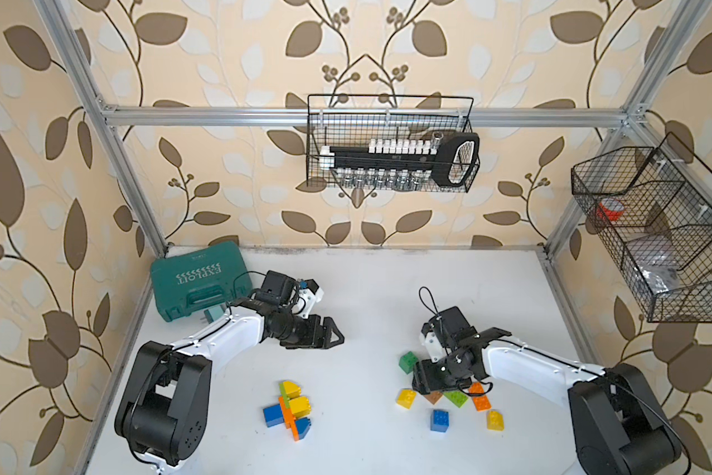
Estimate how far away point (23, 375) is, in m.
0.737
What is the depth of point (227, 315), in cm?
65.0
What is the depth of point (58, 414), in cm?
82.4
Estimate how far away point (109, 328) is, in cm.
100.8
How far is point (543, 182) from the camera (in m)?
1.088
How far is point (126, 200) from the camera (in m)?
1.091
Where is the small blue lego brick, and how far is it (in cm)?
(274, 415), 88.4 cm
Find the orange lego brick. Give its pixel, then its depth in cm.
(290, 420), 87.2 cm
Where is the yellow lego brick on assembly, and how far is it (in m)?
(300, 406), 0.896 m
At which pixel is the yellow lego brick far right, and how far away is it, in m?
(495, 420), 0.878 m
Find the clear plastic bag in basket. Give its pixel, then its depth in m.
(659, 263), 0.753 m
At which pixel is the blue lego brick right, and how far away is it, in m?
(439, 418), 0.864 m
